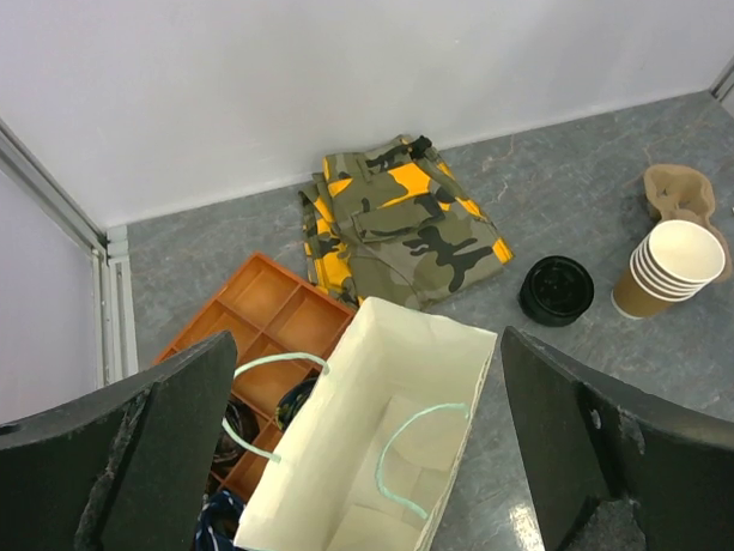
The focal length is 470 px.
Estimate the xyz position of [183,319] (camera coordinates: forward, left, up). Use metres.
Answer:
(0.679, 0.265, -0.063)

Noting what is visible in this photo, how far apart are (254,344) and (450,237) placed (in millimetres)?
318

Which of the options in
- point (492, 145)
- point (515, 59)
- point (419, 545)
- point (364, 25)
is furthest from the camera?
point (492, 145)

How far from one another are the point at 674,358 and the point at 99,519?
74.4cm

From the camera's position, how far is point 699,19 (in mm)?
765

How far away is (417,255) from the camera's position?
684 mm

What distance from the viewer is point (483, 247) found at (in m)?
0.693

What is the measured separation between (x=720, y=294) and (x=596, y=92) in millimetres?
405

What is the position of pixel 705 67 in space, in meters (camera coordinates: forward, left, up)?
(0.867, -0.634, 0.389)

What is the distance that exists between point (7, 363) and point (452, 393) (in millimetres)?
478

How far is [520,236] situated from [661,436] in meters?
0.711

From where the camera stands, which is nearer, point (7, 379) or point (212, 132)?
point (7, 379)

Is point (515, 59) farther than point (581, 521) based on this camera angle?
Yes

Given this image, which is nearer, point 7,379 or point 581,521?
point 581,521

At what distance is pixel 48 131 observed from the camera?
1.973ft

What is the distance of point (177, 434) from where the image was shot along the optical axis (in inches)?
4.15

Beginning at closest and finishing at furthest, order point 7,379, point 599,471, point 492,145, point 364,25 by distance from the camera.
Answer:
point 599,471, point 7,379, point 364,25, point 492,145

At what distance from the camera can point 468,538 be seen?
0.542 m

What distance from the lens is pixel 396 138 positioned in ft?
2.586

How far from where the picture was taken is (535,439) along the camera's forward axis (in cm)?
11.8

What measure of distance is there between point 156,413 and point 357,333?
30.9 cm

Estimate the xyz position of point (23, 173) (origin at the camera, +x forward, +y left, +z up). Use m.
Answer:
(0.612, 0.449, 0.134)

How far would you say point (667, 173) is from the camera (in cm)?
75.4
